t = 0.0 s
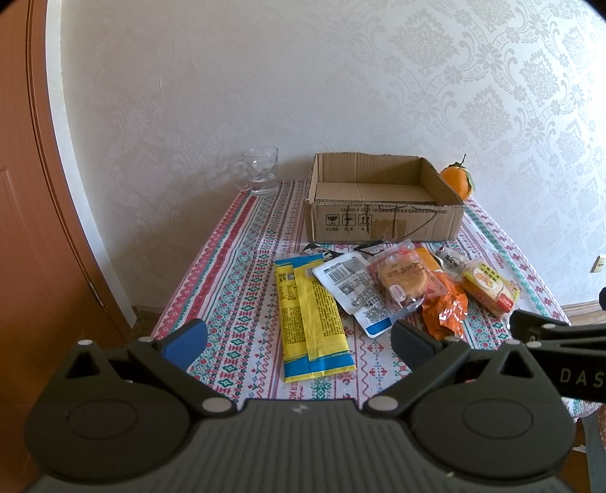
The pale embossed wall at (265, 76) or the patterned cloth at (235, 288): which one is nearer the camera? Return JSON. {"result": "patterned cloth"}
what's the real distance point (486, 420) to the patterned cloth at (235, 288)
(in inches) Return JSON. {"result_in": 13.8}
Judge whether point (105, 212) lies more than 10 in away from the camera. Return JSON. {"result": true}
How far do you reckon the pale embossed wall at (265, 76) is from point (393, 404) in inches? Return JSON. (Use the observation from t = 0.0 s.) {"result_in": 25.4}
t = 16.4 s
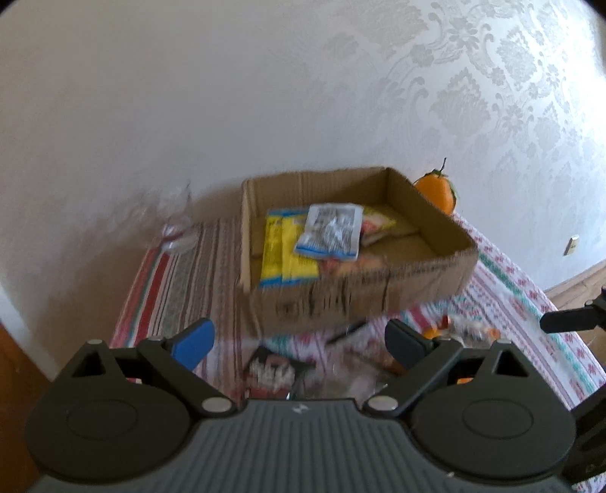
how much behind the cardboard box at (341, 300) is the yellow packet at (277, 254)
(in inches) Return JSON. {"result_in": 3.5}
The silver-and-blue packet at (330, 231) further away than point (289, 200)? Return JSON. {"result": false}
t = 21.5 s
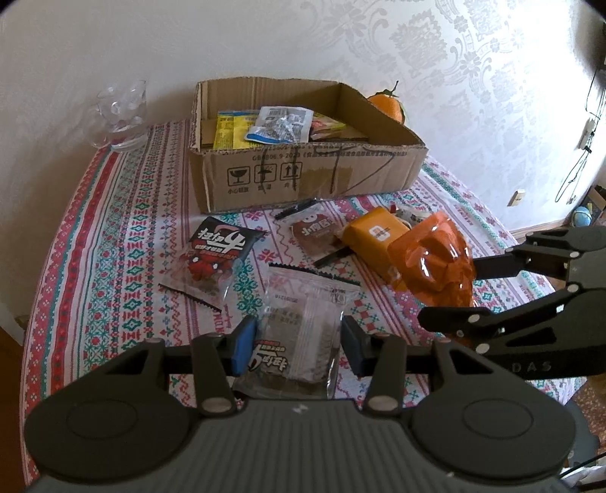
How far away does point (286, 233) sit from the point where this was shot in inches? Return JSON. {"result_in": 10.3}
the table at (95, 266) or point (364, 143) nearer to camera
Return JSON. {"result": "table at (95, 266)"}
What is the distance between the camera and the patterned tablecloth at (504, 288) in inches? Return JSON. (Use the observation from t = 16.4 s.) {"result_in": 11.9}
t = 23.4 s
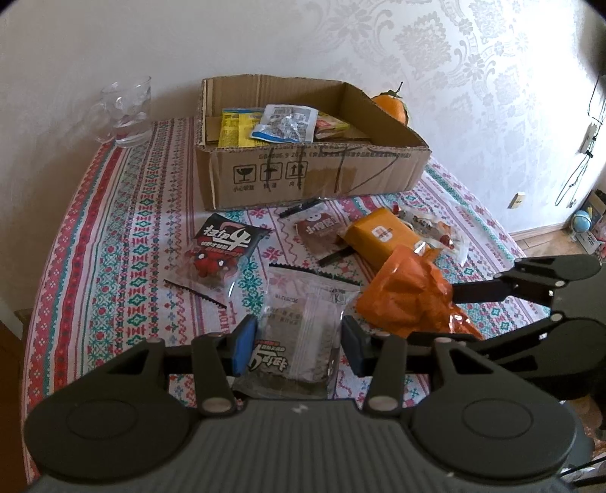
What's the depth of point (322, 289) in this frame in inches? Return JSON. {"result_in": 6.3}
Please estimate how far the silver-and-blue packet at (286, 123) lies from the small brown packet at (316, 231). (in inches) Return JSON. {"result_in": 6.6}
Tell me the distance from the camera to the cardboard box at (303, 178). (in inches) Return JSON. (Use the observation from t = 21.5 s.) {"result_in": 10.5}
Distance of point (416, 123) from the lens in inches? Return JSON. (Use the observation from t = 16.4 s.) {"result_in": 17.4}
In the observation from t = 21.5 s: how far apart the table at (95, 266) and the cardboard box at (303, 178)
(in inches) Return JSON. {"result_in": 8.4}
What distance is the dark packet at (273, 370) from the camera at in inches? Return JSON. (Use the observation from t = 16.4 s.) {"result_in": 9.0}
